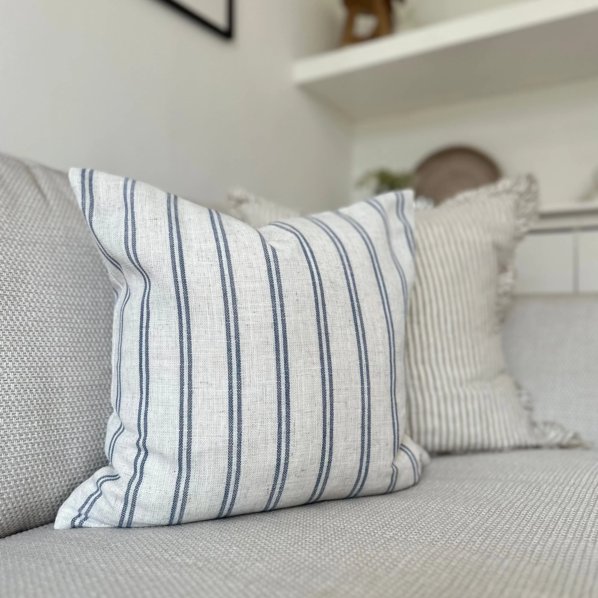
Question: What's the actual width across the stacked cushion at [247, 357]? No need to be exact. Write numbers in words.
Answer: Fifty-four centimetres

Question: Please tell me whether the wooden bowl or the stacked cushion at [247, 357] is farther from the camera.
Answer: The wooden bowl

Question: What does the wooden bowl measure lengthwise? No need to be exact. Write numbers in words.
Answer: Twenty-five centimetres

